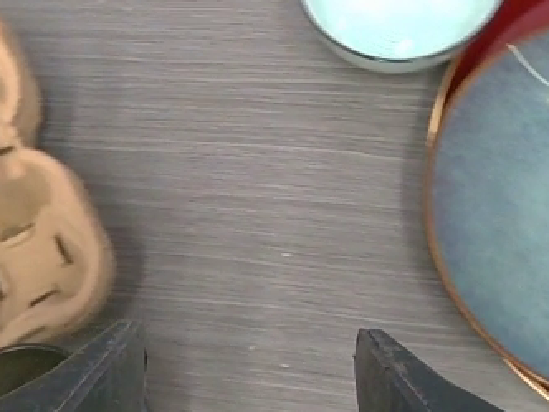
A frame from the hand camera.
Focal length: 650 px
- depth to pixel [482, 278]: 13.3 inches.
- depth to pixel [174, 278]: 15.1 inches.
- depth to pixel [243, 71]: 16.5 inches.
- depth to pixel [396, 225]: 14.9 inches.
